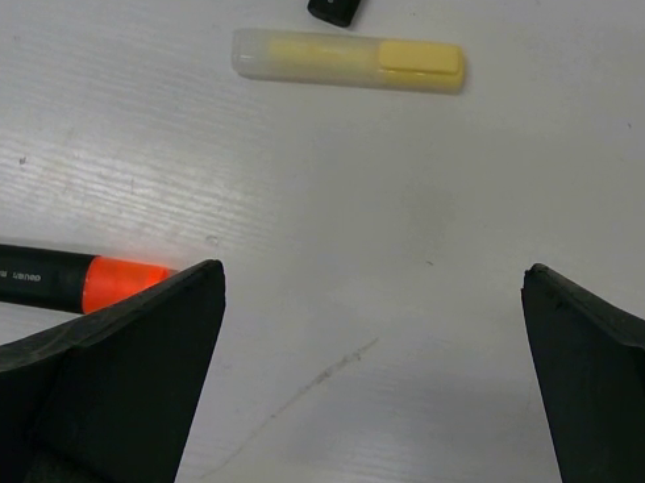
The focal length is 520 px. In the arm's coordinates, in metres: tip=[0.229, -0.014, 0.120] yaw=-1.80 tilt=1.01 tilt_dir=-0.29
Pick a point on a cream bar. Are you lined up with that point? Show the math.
Cream bar: pixel (348, 59)
Going straight down, the gripper lands at: (360, 276)
Gap right in the image ~ -0.007 m
Gap up in the image ~ 0.108 m
Image right, in the arm's axes = (cos(yaw), sin(yaw)) = (cos(-1.80), sin(-1.80)) = (-0.227, -0.974)
Image up, in the arm's axes = (-sin(yaw), cos(yaw)) = (0.974, -0.227)
Move = gap right * image right + gap up * image up = -0.007 * (-0.227, -0.974) + 0.108 * (0.974, -0.227) = (0.107, -0.018) m
Goal = tip + move = (0.229, -0.014) + (0.107, -0.018) = (0.336, -0.032) m
Length of the move = sqrt(0.107**2 + (-0.018)**2) = 0.109 m
Lined up (within 0.02 m)? 0.109 >= 0.02, so no
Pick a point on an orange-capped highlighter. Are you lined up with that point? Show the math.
Orange-capped highlighter: pixel (65, 278)
Going straight down, the gripper lands at: (360, 276)
Gap right in the image ~ -0.134 m
Gap up in the image ~ -0.002 m
Image right, in the arm's axes = (cos(yaw), sin(yaw)) = (cos(-1.80), sin(-1.80)) = (-0.227, -0.974)
Image up, in the arm's axes = (-sin(yaw), cos(yaw)) = (0.974, -0.227)
Move = gap right * image right + gap up * image up = -0.134 * (-0.227, -0.974) + (-0.002) * (0.974, -0.227) = (0.028, 0.131) m
Goal = tip + move = (0.229, -0.014) + (0.028, 0.131) = (0.257, 0.117) m
Length of the move = sqrt(0.028**2 + 0.131**2) = 0.134 m
Lined up (within 0.02 m)? 0.134 >= 0.02, so no
